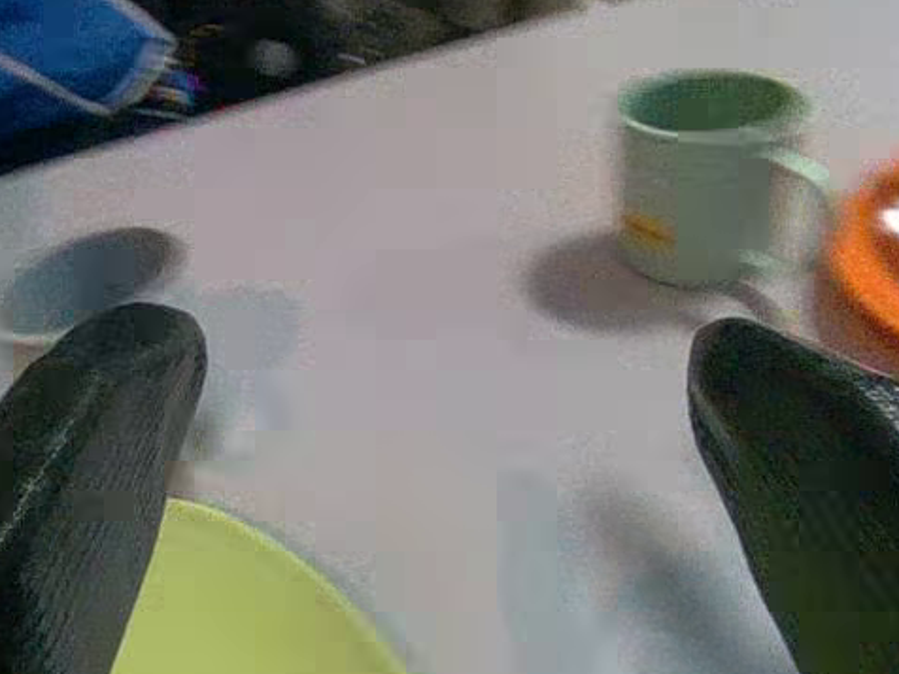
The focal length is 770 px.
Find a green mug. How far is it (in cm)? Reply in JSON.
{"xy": [709, 136], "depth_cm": 31.0}
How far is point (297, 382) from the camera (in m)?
0.344
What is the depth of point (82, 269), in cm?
32.6
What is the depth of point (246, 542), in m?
0.254
